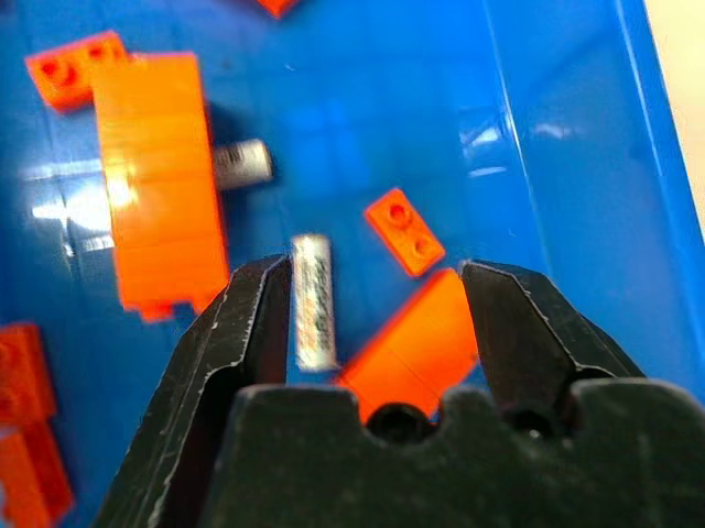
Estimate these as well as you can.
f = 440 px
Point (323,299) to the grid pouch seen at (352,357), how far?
I can't find the grid pouch in this picture.

What's the camera's distance to the orange block seen at (416,341)?
14.4 centimetres

